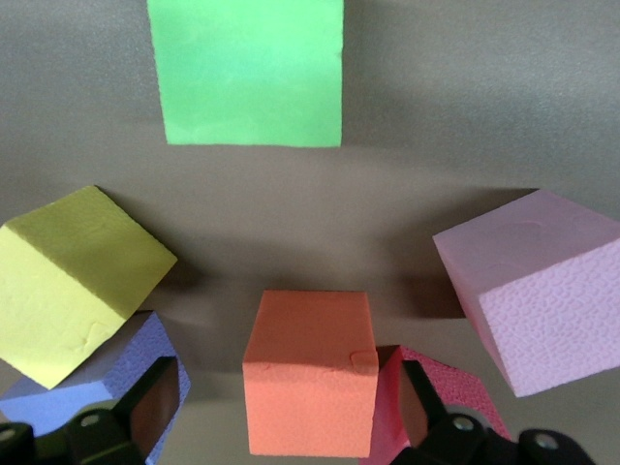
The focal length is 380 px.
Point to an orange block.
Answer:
(310, 372)

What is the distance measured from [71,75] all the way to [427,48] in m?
0.167

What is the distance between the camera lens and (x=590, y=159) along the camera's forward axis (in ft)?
0.608

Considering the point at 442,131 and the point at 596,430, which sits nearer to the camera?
the point at 442,131

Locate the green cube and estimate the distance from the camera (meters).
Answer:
[252,68], 0.119 meters

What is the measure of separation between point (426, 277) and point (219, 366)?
143 mm

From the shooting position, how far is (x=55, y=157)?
192 mm

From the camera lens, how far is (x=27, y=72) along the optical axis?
17.7 cm

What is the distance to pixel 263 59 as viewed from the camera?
0.385 ft

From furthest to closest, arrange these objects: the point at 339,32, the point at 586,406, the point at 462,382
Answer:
the point at 586,406, the point at 462,382, the point at 339,32

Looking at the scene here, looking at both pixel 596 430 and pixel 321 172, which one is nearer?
pixel 321 172

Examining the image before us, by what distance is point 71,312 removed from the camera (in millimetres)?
158

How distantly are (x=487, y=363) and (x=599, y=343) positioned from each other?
0.312 ft

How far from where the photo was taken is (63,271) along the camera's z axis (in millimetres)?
151

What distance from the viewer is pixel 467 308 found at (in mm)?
196

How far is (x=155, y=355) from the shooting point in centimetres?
21.6

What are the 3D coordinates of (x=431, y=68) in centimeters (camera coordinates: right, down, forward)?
(5.4, -7.7, 17.1)

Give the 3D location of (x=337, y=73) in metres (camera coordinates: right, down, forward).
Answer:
(0.008, -0.052, 0.119)

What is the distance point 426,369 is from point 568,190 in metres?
0.125
